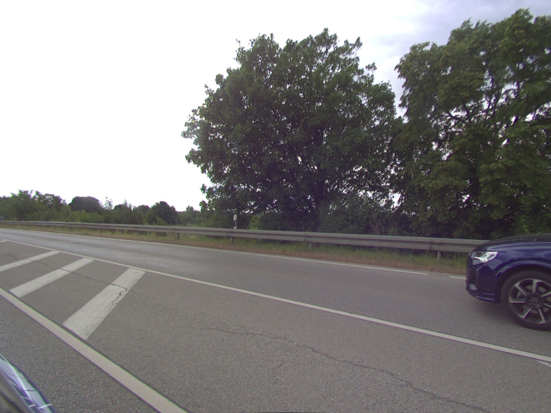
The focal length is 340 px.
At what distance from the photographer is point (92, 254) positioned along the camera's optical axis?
12366 millimetres

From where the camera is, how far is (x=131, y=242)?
17.1m

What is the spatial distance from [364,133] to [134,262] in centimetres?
919

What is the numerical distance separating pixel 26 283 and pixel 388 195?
14.8 m

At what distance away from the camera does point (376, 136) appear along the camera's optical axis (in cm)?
1689

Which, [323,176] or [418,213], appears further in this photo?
[323,176]

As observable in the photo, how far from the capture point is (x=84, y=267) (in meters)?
9.47

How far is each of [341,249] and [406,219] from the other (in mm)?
4010

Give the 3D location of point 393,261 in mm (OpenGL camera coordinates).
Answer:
(3061, -1368, -8750)

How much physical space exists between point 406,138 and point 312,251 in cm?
636

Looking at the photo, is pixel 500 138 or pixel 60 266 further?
pixel 500 138

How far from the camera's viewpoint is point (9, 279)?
7.92m

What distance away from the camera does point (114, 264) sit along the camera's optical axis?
9837 mm

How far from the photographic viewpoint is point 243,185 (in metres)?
16.5

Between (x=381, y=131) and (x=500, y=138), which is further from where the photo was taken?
(x=381, y=131)

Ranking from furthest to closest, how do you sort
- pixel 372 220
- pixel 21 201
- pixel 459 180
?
pixel 21 201, pixel 372 220, pixel 459 180

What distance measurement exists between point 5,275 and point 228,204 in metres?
10.3

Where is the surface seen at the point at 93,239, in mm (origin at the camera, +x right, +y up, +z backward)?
(-10127, -1803, -19648)

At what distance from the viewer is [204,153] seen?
50.8 ft

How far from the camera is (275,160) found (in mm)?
13860

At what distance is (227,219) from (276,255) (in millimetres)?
6319

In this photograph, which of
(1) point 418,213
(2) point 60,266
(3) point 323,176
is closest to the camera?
(2) point 60,266

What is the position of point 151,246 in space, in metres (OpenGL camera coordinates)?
(-5.32, -1.66, -15.01)
